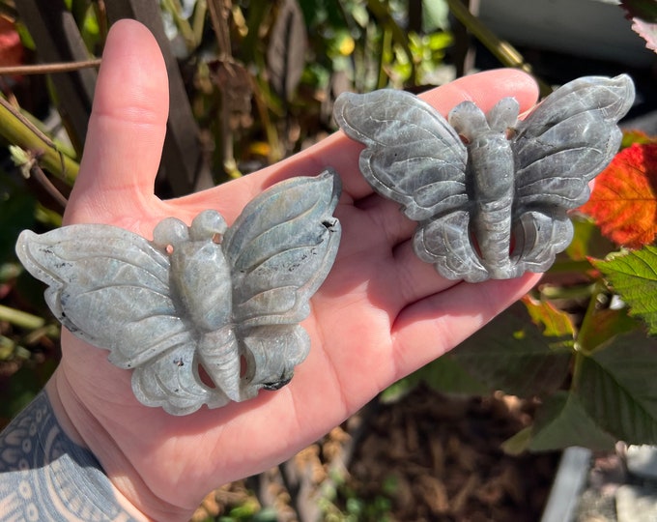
<question>How far away does the gray crystal @ x=196, y=293 sit from the point where this was shot?</question>
<answer>Its depth is about 28.0 cm.</answer>
